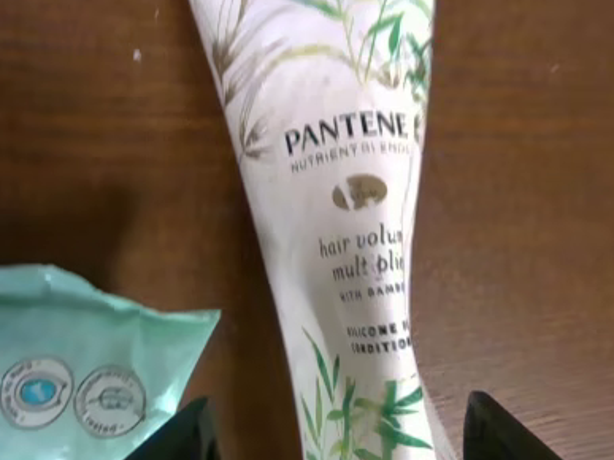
fingertips—the mint-green packet at (30, 371) distance in centimeters? Roughly is fine.
=> 6 centimetres
You're looking through the wrist camera. How would you move to aim straight at the tube at (316, 19) in centimeters? Roughly is fine.
=> Left: 1 centimetre, up: 6 centimetres
How far does the TCP still need to travel forward to reach the level of the tube at (316, 19) in centimeters? Roughly is fine.
=> 8 centimetres
